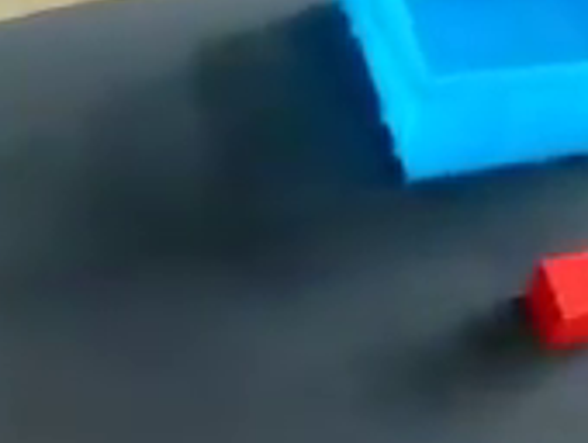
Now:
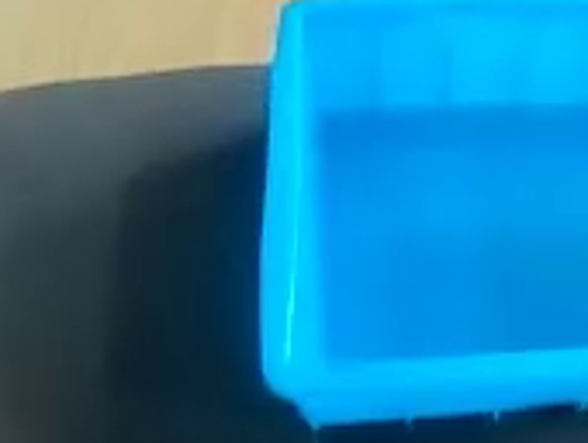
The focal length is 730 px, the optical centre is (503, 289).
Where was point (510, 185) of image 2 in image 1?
[499, 29]
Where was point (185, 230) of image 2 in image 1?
[252, 77]
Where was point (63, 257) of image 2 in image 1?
[142, 108]
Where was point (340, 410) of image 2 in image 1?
[436, 147]
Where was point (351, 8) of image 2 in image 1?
out of view
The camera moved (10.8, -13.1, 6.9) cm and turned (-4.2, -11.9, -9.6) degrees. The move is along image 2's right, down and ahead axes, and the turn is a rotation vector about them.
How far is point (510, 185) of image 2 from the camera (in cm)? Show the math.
In image 1: (499, 29)
Lens distortion: too large to triangulate
Estimated depth ≈ 32.8 cm
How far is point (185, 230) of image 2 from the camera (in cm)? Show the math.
In image 1: (252, 77)
Lens distortion: too large to triangulate
Estimated depth ≈ 30.8 cm
